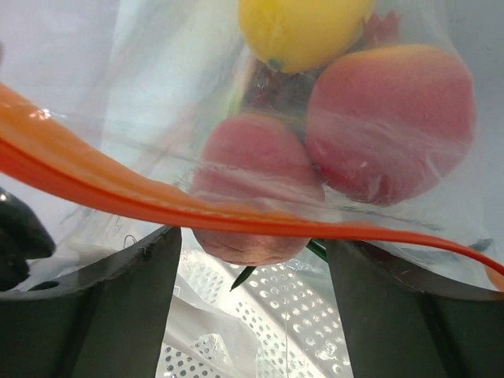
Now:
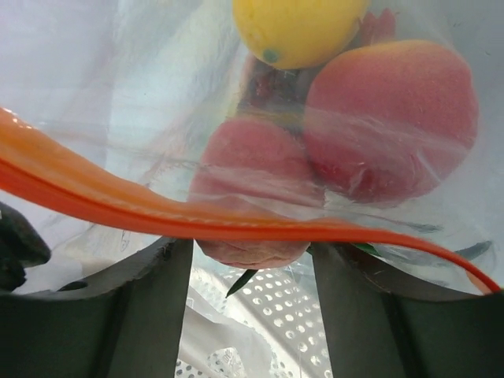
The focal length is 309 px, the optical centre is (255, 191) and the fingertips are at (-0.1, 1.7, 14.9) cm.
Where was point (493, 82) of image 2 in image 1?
[494, 77]
